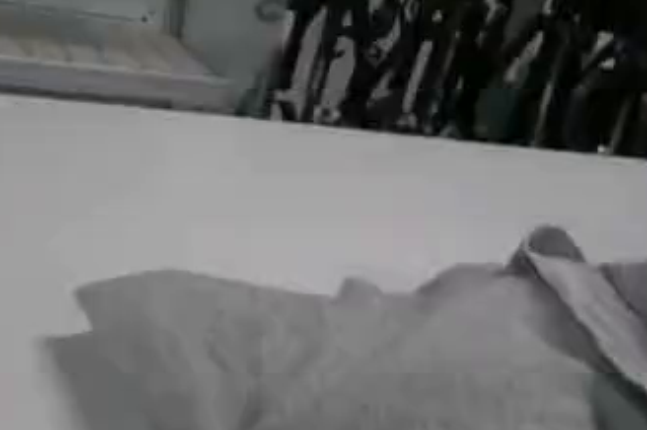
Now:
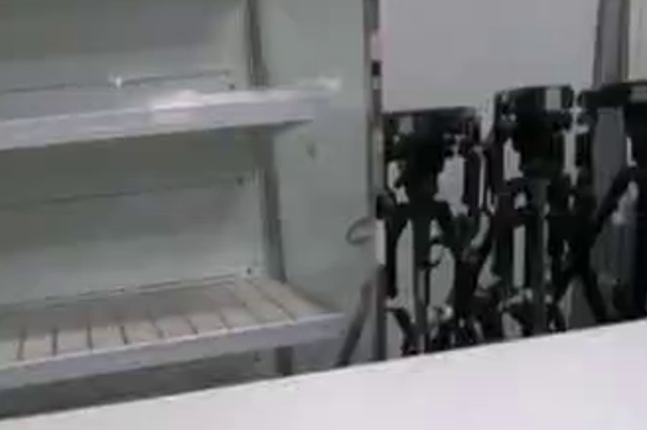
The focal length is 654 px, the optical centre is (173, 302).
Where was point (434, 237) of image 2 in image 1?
[345, 28]
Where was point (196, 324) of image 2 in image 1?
[72, 53]
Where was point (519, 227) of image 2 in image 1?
[428, 43]
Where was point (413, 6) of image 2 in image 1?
out of view
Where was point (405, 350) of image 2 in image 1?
hidden
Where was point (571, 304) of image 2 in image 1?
hidden
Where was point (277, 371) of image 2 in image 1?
hidden
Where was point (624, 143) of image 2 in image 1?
out of view
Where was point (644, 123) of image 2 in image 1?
out of view
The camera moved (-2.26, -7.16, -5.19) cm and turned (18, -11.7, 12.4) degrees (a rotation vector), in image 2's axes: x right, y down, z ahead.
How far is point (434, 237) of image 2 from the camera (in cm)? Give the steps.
Match in image 1: (345, 28)
Lens distortion: small
Corrected for the turn = (345, 28) rotated by (-18, 11.7, -12.4) degrees = (434, 194)
Parallax in y = 194 - 237 = -43 px
Pixels from centre = 194 - 302 = -108 px
Depth = (focal length * move down - pixels from centre * move ahead) / parallax = (654 * (-7.16) - (-108) * (-5.19)) / (-43) = (-4682.64 - 560.52) / (-43) = -5243.16 / (-43) = 121.9 cm
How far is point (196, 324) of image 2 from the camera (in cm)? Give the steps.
Match in image 1: (72, 53)
Lens distortion: small
Corrected for the turn = (72, 53) rotated by (-18, 11.7, -12.4) degrees = (183, 282)
Parallax in y = 282 - 324 = -42 px
Pixels from centre = 282 - 302 = -20 px
Depth = (focal length * move down - pixels from centre * move ahead) / parallax = (654 * (-7.16) - (-20) * (-5.19)) / (-42) = (-4682.64 - 103.8) / (-42) = -4786.44 / (-42) = 114.0 cm
